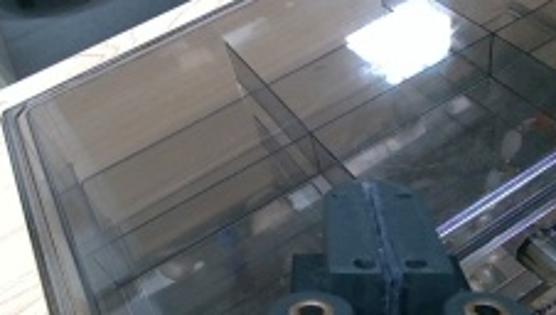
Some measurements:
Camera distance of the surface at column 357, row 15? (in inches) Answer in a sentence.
From where the picture was taken, the surface at column 357, row 15 is about 8.9 in away.
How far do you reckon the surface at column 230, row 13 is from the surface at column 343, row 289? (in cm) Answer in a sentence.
Taking depth into account, the surface at column 230, row 13 and the surface at column 343, row 289 are 14.5 cm apart.
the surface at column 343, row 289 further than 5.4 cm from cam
Yep.
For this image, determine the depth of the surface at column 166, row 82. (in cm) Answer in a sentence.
The surface at column 166, row 82 lies at roughly 20.1 cm from the camera.
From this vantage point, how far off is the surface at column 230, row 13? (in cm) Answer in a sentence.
From the viewpoint of this photo, the surface at column 230, row 13 is 20.0 cm away.
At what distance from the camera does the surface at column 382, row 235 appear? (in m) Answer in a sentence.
The distance from the camera to the surface at column 382, row 235 is 0.088 m.
